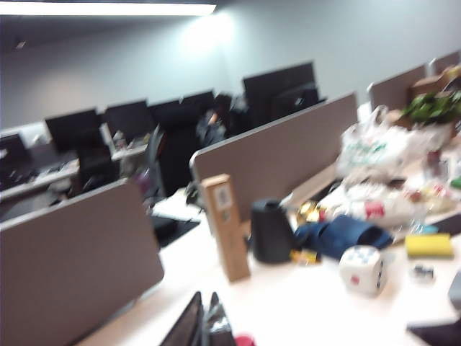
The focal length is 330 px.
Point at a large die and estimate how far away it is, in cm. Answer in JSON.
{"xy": [361, 269], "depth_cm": 72.3}
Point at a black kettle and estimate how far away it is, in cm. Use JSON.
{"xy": [271, 231], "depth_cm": 92.7}
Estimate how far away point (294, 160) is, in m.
1.355
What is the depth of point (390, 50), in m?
3.365
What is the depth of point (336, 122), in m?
1.569
